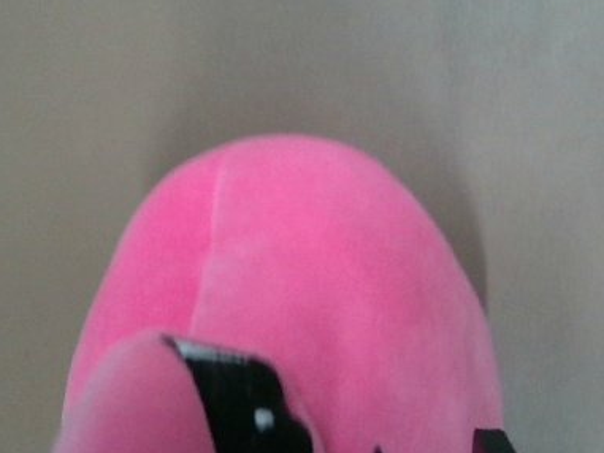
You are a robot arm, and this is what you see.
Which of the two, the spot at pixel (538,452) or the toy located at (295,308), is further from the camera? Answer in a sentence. In this photo, of the spot at pixel (538,452) and the toy located at (295,308), the more distant one is the spot at pixel (538,452).
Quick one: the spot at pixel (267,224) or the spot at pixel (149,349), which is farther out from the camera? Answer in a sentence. Checking the spot at pixel (149,349) against the spot at pixel (267,224), the farther from the camera turns out to be the spot at pixel (267,224).
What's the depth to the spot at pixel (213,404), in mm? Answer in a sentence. Measured from the camera, the spot at pixel (213,404) is 121 millimeters away.
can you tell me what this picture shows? a close-up of a pink plush toy with some black parts, lying on a plain greyish-beige surface.
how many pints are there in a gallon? there are 8 pints in a gallon.
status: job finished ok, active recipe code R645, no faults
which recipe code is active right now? the active recipe code is R645.
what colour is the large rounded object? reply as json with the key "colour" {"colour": "pink"}
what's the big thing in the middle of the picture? a soft plush toy
